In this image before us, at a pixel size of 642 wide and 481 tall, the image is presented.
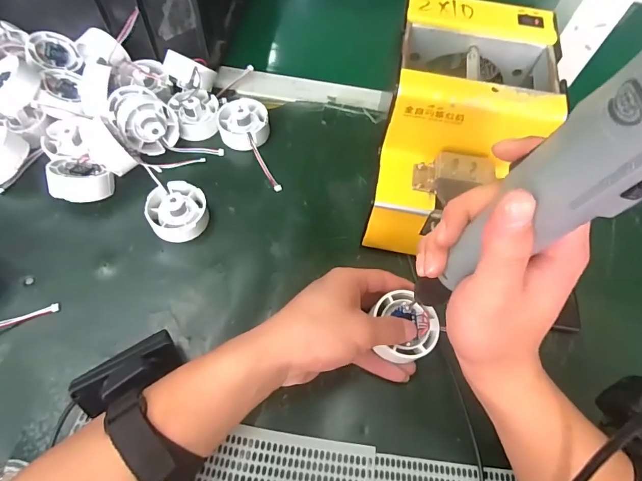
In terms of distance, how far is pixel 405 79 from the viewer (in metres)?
0.293

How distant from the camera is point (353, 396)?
32.5 cm

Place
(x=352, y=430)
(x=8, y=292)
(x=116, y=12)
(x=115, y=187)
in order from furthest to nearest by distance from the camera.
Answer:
(x=116, y=12) > (x=115, y=187) > (x=8, y=292) > (x=352, y=430)

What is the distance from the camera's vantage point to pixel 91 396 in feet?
0.909

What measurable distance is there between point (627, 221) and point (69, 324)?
1.796 ft

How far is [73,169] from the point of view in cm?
37.8

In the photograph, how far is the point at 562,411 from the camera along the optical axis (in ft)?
0.733

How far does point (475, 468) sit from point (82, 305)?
34.0cm

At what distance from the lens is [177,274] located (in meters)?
0.365

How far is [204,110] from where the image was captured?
44.5 cm

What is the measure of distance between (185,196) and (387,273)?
20.2 centimetres

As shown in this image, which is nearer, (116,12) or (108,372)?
(108,372)

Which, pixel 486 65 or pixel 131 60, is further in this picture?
pixel 131 60

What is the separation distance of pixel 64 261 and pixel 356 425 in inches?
11.54

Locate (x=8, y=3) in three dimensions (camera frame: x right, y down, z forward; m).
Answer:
(-0.336, -0.254, 0.434)

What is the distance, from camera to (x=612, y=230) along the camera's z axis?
416mm

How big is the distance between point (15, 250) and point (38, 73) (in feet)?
0.623

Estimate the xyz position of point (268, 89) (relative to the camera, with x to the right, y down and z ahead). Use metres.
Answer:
(-0.063, -0.182, 0.486)

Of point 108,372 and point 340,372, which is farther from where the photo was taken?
point 340,372

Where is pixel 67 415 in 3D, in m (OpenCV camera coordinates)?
(-0.183, 0.126, 0.292)

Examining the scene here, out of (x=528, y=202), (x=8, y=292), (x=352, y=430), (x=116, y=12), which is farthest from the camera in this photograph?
(x=116, y=12)

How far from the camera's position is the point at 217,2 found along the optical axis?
0.475 m

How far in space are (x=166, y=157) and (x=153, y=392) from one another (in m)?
0.255
